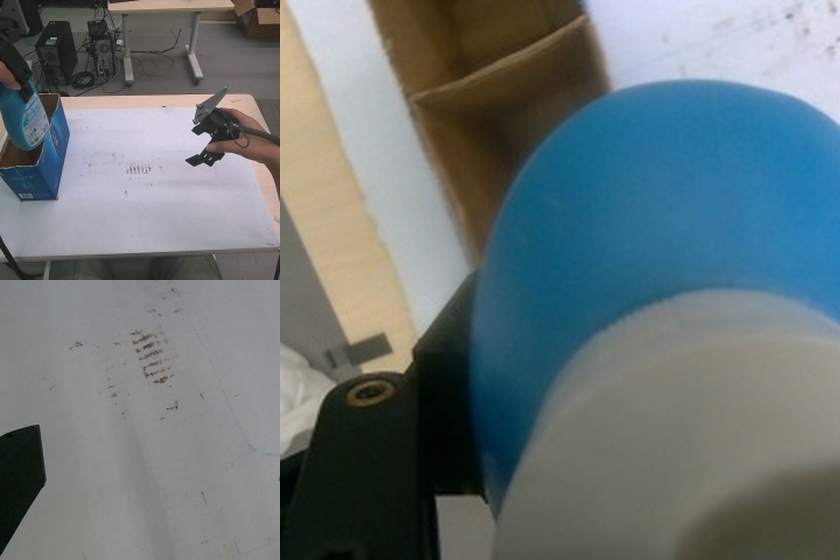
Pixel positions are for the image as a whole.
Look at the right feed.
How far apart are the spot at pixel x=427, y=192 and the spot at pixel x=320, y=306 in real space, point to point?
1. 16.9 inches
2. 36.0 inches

2

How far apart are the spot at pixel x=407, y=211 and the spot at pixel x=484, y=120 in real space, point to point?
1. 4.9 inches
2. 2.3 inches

1

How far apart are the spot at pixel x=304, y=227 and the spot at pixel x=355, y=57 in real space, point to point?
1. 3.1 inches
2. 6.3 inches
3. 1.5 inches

2

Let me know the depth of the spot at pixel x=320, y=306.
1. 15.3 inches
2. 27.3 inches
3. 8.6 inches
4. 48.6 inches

4

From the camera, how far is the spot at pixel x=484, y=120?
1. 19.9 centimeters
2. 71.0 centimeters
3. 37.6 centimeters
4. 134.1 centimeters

3

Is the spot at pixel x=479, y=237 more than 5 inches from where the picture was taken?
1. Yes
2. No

1

